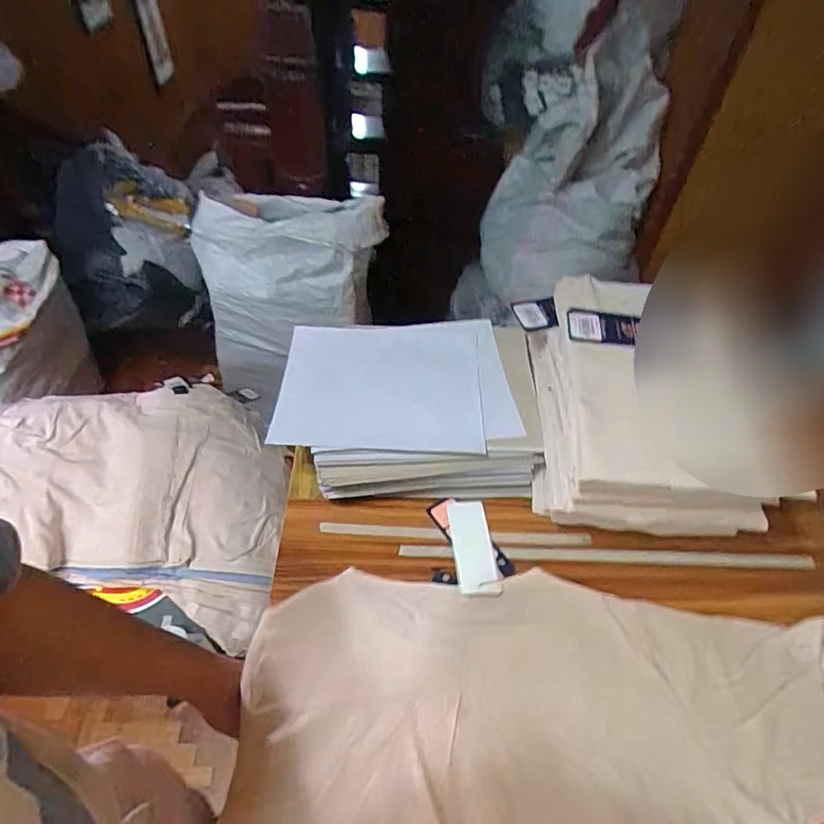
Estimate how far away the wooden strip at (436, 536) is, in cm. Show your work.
Opposite edges: (320, 529), (592, 541)
Real size: about 32.3 cm
Size in the image = sqrt((592 - 320)^2 + (541 - 529)^2) = 272 px
Focal length: about 530 px
Distance from the camera = focal length * real size / size in the image = 530 * 32.3 / 272 = 62.9 cm
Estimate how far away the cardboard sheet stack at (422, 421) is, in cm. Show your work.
Opposite edges: (269, 425), (540, 419)
Real size: about 35.4 cm
Size in the image = sqrt((540 - 269)^2 + (425 - 419)^2) = 271 px
Distance from the camera = focal length * real size / size in the image = 530 * 35.4 / 271 = 69.2 cm
